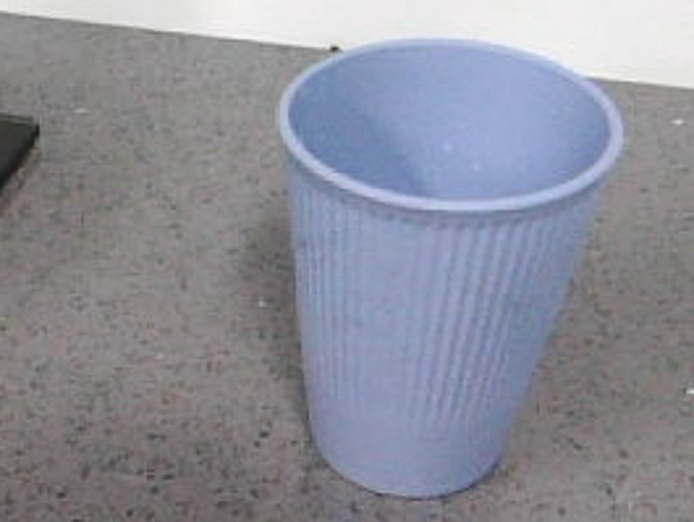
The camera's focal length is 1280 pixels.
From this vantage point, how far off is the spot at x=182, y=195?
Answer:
0.490 m
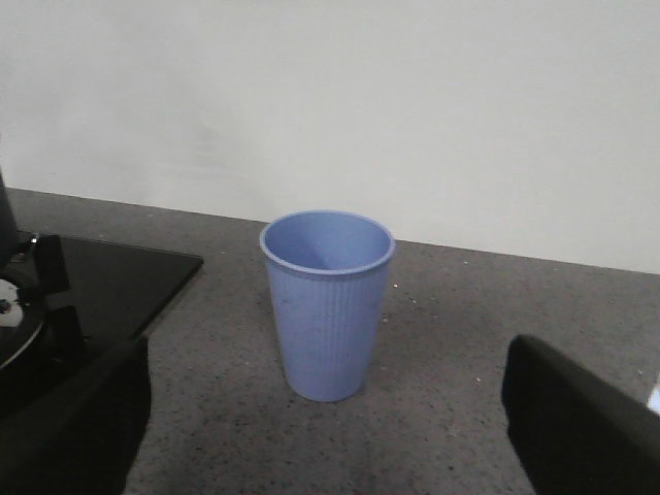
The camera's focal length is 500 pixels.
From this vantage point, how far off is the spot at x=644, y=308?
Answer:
0.443 m
